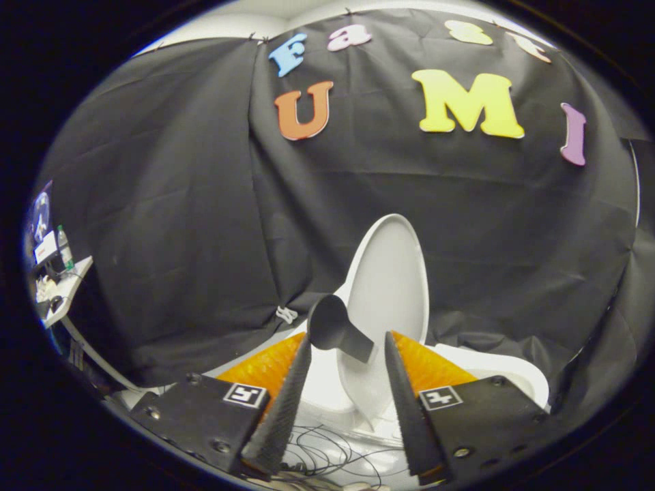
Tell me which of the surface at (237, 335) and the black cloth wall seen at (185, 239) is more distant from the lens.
The surface at (237, 335).
